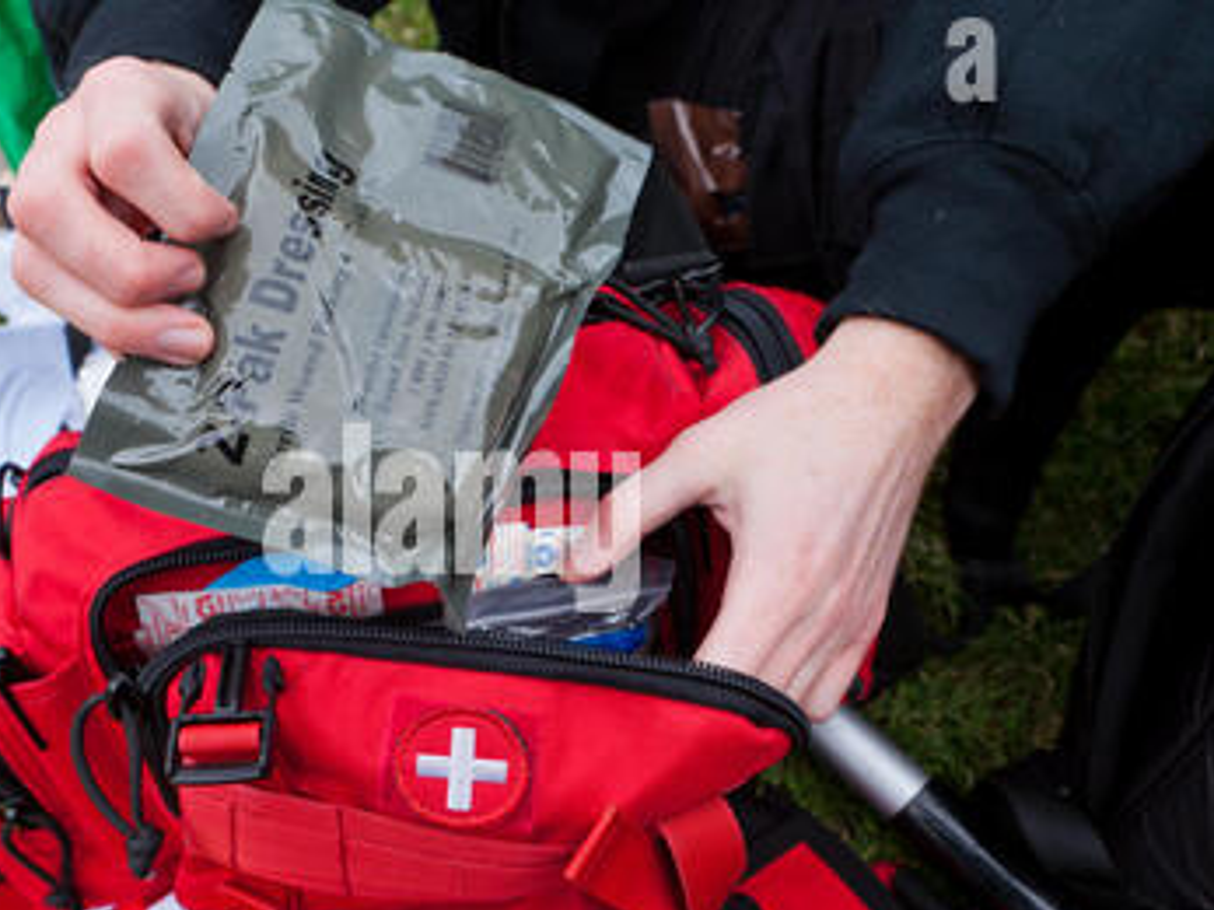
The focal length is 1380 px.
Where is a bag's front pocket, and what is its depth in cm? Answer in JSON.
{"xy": [456, 761], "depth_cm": 46.1}
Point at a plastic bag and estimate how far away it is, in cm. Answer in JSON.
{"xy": [579, 607], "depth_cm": 48.0}
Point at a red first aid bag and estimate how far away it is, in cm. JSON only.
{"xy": [313, 736], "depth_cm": 47.2}
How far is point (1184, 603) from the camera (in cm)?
57.5
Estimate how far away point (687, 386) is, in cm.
50.2
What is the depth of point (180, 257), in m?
0.410
